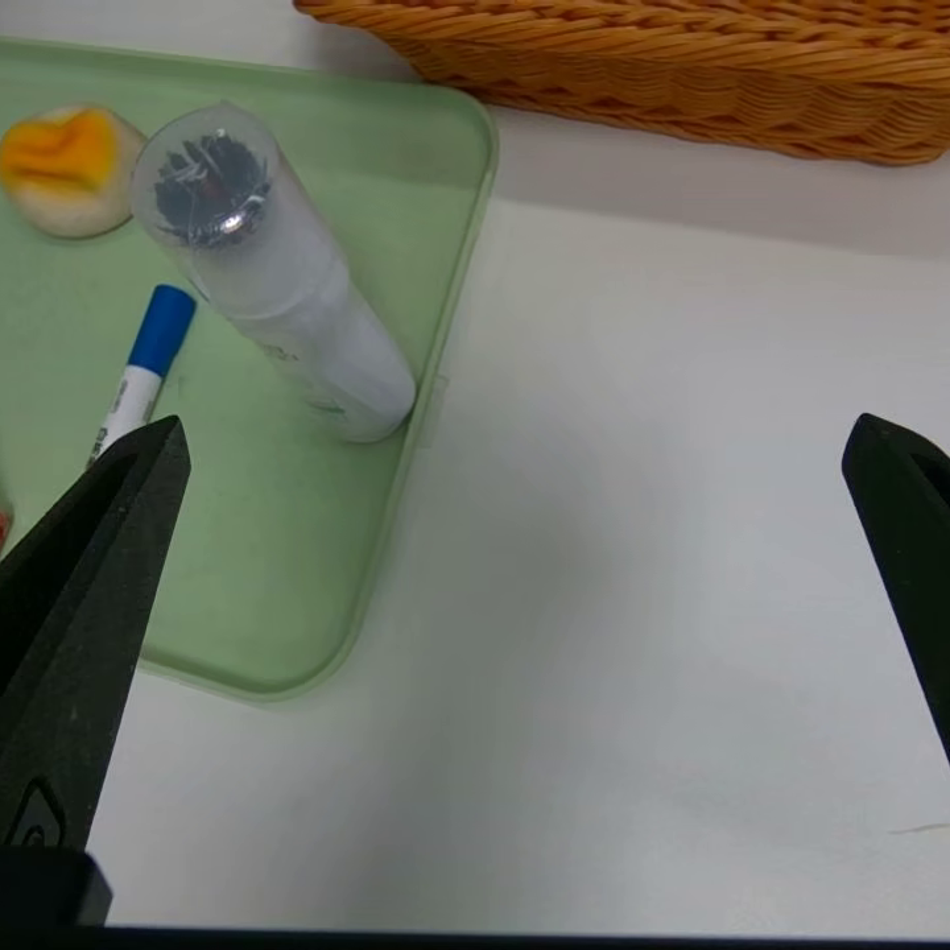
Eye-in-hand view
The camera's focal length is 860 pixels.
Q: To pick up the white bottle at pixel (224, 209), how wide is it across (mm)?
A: 36 mm
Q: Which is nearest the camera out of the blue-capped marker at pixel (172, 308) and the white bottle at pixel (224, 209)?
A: the white bottle
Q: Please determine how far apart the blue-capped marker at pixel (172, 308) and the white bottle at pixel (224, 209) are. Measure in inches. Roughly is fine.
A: 7 in
